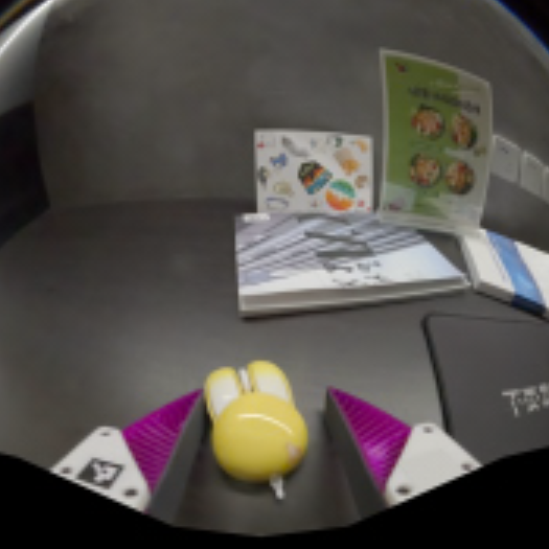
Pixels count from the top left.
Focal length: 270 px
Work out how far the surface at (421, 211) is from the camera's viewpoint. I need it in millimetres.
Around 427 millimeters.
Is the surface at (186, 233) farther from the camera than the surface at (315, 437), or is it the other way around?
The surface at (186, 233).
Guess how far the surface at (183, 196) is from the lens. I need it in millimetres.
Around 564 millimeters.
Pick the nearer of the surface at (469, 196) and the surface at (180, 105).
The surface at (469, 196).
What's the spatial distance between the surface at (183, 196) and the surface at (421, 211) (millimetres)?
Around 483 millimeters.
